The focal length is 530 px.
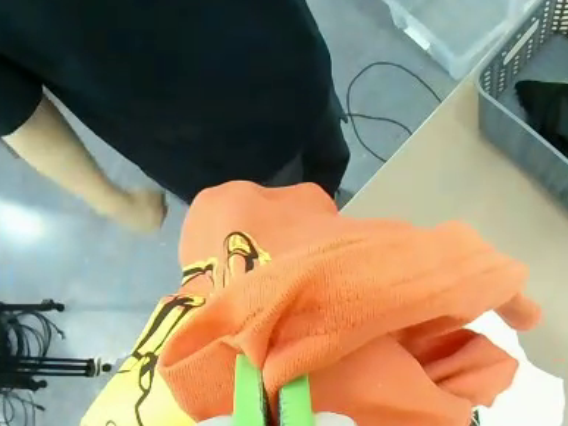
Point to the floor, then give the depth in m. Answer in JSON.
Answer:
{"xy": [24, 219], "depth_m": 1.930}

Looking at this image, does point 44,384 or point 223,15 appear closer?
point 223,15

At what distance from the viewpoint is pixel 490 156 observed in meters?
0.648

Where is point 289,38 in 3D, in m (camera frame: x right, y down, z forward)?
(0.008, -0.215, 0.632)

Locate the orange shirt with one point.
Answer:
[360,291]

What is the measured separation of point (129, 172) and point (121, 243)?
0.256 m

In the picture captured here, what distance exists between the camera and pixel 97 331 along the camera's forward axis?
1.721 m

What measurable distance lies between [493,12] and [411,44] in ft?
0.986

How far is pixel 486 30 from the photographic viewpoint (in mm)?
1541

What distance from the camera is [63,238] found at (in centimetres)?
184.9

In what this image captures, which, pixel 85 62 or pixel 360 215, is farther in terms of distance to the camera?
pixel 360 215

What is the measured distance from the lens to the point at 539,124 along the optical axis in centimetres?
60.1

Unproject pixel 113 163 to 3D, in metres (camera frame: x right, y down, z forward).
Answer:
(-0.621, -0.181, 1.867)

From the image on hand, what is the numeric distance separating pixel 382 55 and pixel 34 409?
1.759 metres

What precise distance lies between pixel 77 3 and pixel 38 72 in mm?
97

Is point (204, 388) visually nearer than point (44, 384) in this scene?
Yes

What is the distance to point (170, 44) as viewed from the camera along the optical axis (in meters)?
0.510

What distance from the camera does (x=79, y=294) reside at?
1.774 metres

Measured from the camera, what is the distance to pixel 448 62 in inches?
60.49
